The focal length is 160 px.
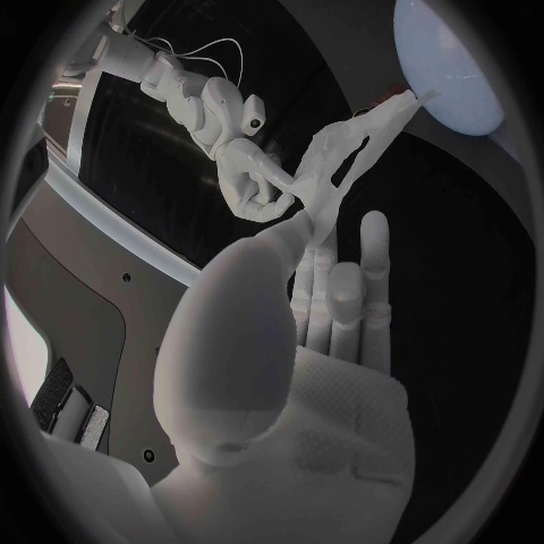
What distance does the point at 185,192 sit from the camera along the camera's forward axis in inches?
41.01

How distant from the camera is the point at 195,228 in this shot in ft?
4.100

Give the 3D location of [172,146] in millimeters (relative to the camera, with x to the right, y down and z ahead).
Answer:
(-719, -725, 816)

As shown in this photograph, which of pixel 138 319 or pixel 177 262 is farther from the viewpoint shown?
pixel 177 262

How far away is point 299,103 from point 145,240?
152.0 cm

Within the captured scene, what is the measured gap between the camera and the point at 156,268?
1108 millimetres

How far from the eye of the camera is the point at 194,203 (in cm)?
111.7

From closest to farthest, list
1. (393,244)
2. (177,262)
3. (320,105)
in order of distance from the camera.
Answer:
(393,244) < (320,105) < (177,262)

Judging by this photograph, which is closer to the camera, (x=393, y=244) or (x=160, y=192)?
(x=393, y=244)

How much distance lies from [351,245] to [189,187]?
117.0 centimetres

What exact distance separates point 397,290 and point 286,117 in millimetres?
1057

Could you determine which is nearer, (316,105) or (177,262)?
(316,105)

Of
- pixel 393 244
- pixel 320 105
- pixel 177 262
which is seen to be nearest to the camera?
pixel 393 244

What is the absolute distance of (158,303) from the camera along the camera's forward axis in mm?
1032

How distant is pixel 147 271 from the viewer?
3.408ft

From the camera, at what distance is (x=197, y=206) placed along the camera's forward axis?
1143 millimetres

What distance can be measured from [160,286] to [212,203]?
70.8 cm

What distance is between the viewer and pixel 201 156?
0.916 metres

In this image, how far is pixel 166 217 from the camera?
1113 mm

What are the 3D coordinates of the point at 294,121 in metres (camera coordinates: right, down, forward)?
(0.139, -0.847, 0.871)

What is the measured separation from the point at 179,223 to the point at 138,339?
2.726 ft

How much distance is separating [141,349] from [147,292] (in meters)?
0.365

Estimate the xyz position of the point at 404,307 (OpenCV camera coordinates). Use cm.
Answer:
(49.0, 10.2, 45.5)
